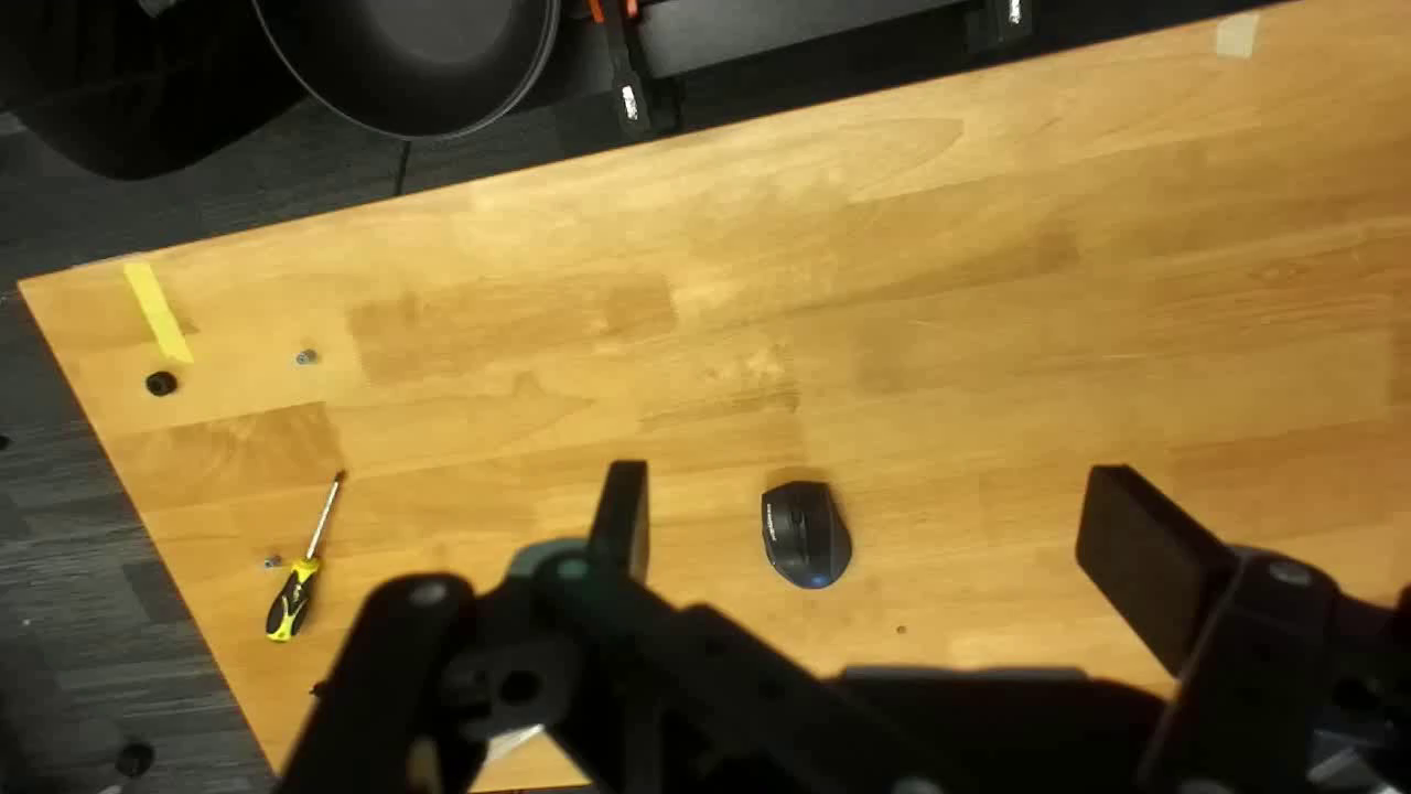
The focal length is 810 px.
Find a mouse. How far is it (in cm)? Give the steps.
Pixel: (806, 534)
Edges: (764, 544), (847, 525)
Size in pixels = sqrt((847 - 764)^2 + (544 - 525)^2) = 85 px
Real size: about 7.0 cm
Distance from the camera = focal length * real size / size in pixels = 810 * 7.0 / 85 = 66.7 cm
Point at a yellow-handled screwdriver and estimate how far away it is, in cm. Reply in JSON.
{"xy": [297, 596], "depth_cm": 75.5}
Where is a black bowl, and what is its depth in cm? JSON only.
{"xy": [441, 67], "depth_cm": 68.5}
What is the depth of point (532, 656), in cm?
11.2
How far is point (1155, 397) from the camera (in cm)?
61.2
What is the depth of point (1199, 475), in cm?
63.1
